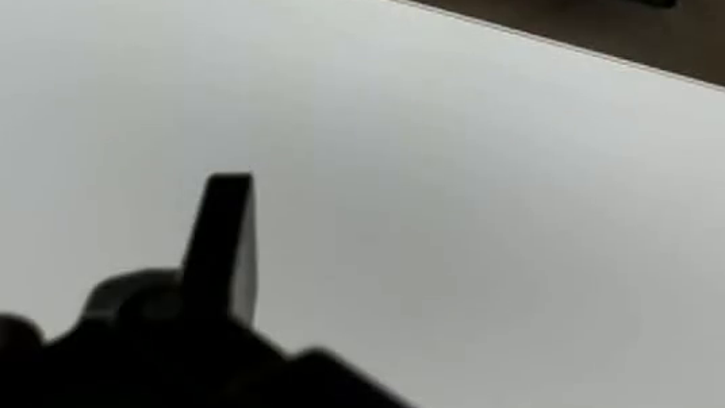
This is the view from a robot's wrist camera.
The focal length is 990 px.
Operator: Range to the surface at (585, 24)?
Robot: About 128.8 centimeters.
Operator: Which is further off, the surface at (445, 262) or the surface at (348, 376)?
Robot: The surface at (445, 262).
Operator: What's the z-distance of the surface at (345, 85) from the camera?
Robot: About 47.1 centimeters.
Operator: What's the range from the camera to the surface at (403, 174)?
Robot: About 47.7 centimeters.
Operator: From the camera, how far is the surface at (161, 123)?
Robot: About 47.5 centimeters.
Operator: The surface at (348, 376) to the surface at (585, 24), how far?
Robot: About 125.1 centimeters.
